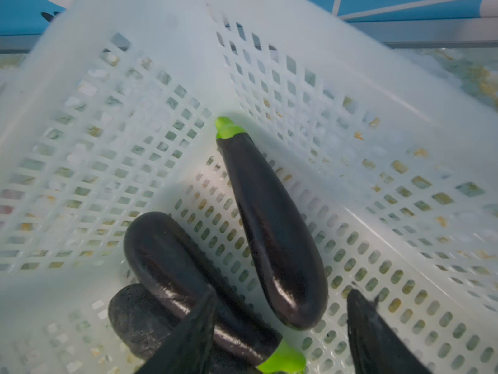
[request] Is the white basket at (62, 135) located on the left relative to the gripper in this image? Answer yes or no.
[reply] Yes
[request] How much reach is still needed along the approach axis to get level with the white basket at (62, 135)?
[reply] About 6.0 centimeters
[request] How big a vertical shift, in the gripper's own frame, aims the gripper at the white basket at (62, 135)?
[reply] Up by 5.6 centimeters
